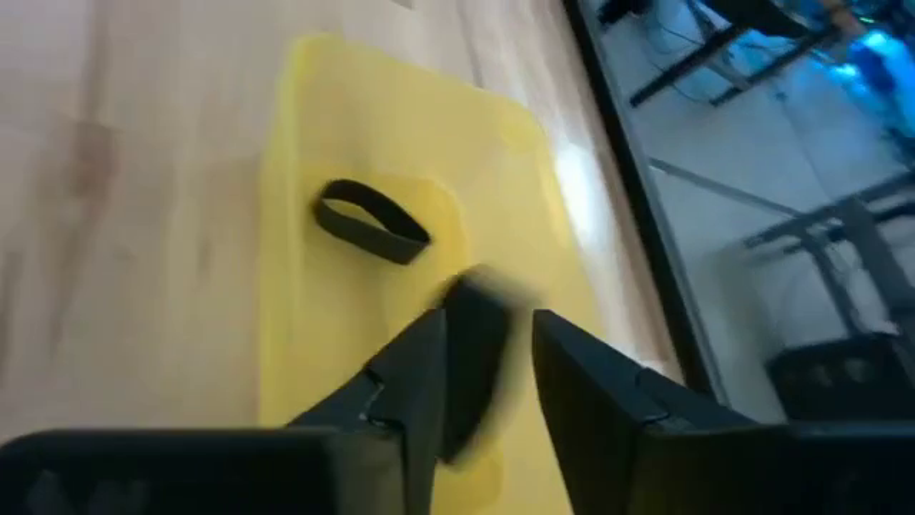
[request] lateral offset of the shallow square yellow plastic bin seen at (x=382, y=123) from the gripper fingers?
[reply] That's 4.5 cm left.
[request] 5.5 cm forward along the gripper axis — would that still leave it short of the shallow square yellow plastic bin seen at (x=382, y=123)? (yes/no)
[reply] yes
[request] To aim at the shallow square yellow plastic bin seen at (x=382, y=123), must I shift up or down in what my camera sees?
[reply] Up from the camera's view.
